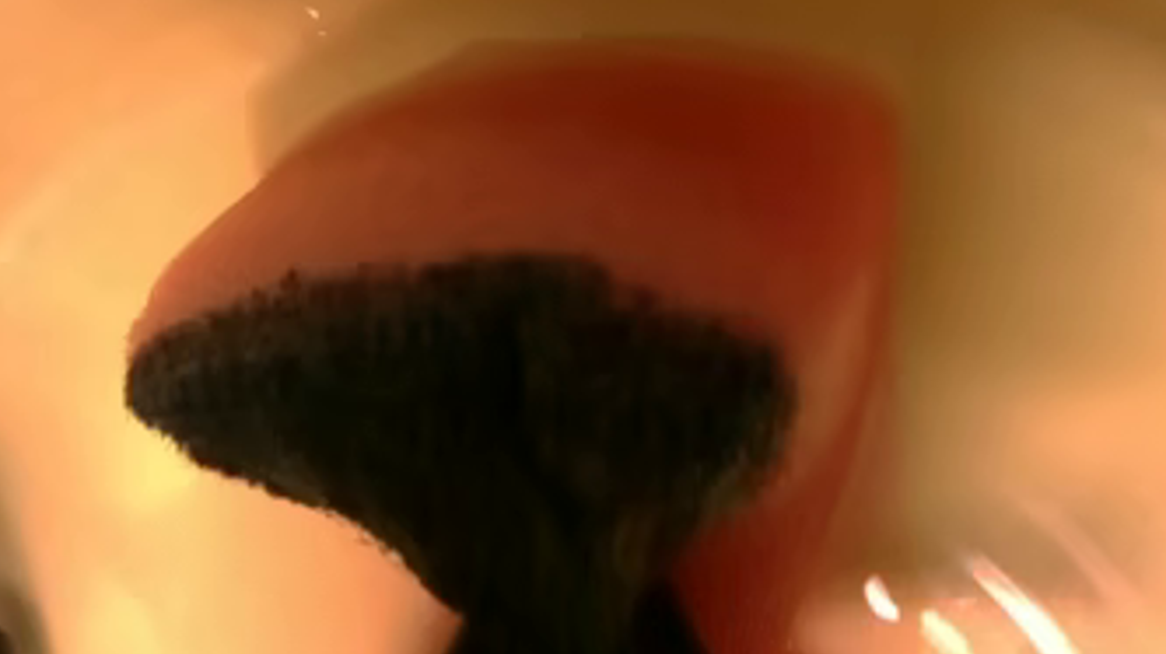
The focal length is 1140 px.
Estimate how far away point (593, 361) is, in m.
0.08
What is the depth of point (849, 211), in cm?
9.1
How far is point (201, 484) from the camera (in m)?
0.12
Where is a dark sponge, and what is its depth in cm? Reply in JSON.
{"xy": [477, 400], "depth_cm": 8.1}
